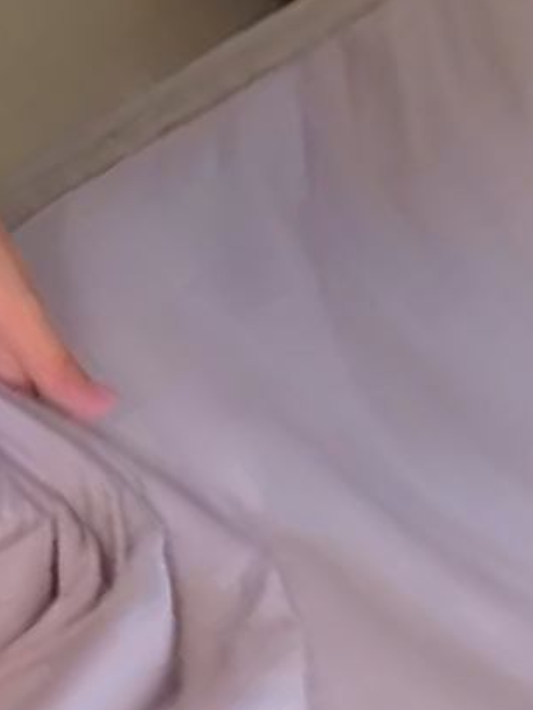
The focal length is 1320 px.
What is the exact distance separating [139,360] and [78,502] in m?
0.08

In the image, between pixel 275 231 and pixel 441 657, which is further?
pixel 275 231

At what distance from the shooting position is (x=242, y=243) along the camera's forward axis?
0.59 metres

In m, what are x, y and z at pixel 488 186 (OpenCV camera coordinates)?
(0.092, -0.070, 0.548)

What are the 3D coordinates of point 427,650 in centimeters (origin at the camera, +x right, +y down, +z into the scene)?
(6.0, 10.9, 50.8)

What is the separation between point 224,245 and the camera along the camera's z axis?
59.4 cm

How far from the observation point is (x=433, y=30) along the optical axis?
622 mm

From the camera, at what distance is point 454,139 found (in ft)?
1.87

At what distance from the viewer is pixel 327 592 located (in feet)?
1.70

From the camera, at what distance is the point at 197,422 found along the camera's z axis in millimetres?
550

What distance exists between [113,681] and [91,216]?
0.22m

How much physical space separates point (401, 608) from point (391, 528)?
30 mm

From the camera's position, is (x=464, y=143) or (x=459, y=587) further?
(x=464, y=143)

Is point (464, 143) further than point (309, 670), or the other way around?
point (464, 143)

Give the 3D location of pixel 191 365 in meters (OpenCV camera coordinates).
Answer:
(-0.032, 0.004, 0.565)

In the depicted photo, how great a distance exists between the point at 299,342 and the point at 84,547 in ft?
0.42

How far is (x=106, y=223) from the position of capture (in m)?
0.61

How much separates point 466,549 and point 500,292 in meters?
0.10

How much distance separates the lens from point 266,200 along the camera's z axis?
1.973 feet

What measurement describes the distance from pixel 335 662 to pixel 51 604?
107 mm

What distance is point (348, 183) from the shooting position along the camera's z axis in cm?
59.3
